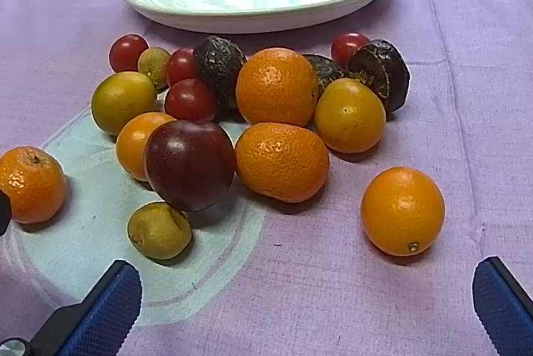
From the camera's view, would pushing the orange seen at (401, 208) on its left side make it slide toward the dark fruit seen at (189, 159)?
no
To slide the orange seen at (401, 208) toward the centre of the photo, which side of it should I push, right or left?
right
